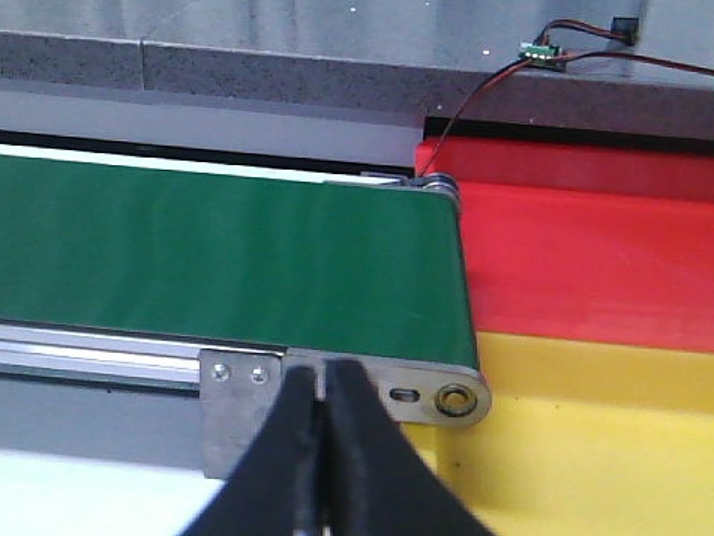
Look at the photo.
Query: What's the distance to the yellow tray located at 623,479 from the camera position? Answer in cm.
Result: 34 cm
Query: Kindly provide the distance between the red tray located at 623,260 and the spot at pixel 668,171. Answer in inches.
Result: 5 in
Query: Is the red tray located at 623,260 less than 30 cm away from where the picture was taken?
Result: no
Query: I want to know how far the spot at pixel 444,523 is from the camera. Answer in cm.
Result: 7 cm
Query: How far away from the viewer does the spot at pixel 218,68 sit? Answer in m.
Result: 0.55 m
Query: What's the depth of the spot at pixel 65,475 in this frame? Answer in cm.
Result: 32 cm
